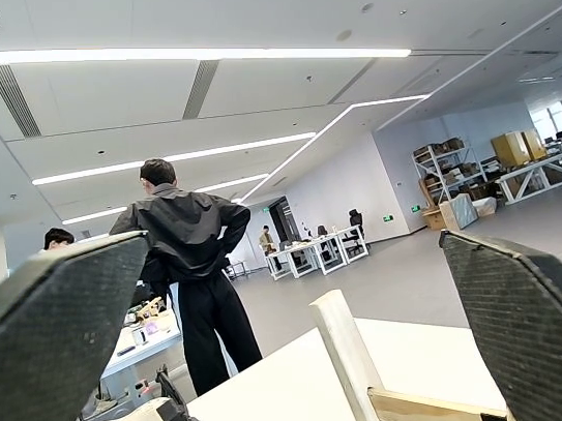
point (313,380) behind point (23,271) (depth): 59.0 cm
point (76,318) camera distance: 6.7 cm
point (469,236) camera distance: 8.2 cm
point (102,305) depth (from camera): 7.5 cm
